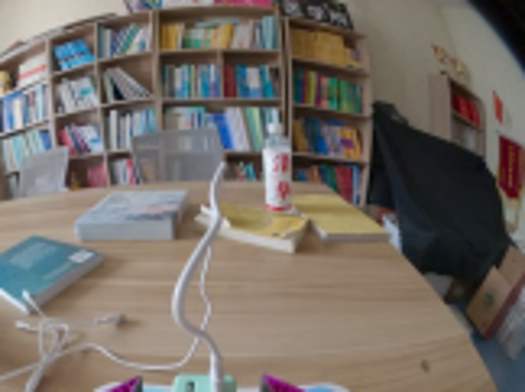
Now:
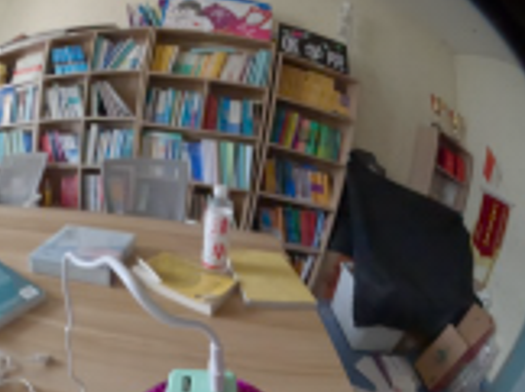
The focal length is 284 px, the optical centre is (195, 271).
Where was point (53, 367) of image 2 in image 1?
[127, 328]
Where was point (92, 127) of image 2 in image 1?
[111, 113]
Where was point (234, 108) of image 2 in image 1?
[252, 74]
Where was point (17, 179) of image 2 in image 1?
[41, 178]
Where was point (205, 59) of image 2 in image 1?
[213, 32]
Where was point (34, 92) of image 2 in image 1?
[43, 91]
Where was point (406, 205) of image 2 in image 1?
[434, 152]
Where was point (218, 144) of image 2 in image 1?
[243, 110]
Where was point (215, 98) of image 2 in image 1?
[231, 67]
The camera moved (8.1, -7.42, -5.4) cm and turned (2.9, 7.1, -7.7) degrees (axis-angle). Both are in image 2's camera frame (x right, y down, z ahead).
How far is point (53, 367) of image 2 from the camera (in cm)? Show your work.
In image 1: (127, 328)
Lens distortion: too large to triangulate
Depth ~ 37.3 cm
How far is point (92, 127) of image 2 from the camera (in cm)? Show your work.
In image 1: (111, 113)
Lens distortion: too large to triangulate
Depth ~ 168.9 cm
